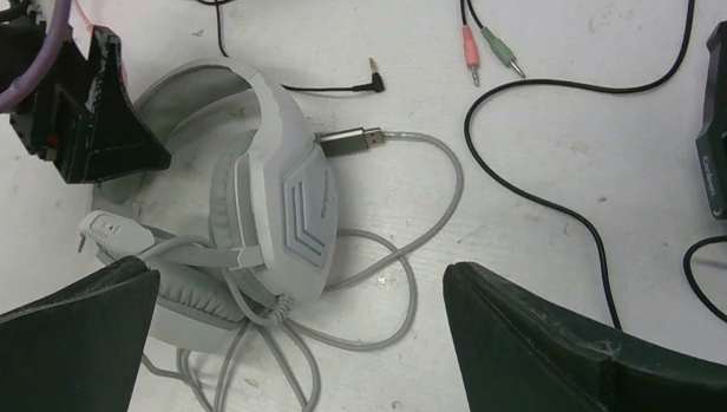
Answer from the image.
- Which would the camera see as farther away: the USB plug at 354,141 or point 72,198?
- Point 72,198.
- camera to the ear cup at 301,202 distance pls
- 30.5 cm.
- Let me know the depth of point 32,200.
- 44.2 cm.
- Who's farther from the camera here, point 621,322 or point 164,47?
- Point 164,47.
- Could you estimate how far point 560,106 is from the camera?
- 35.9 cm.
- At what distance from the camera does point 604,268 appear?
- 32.5 cm.
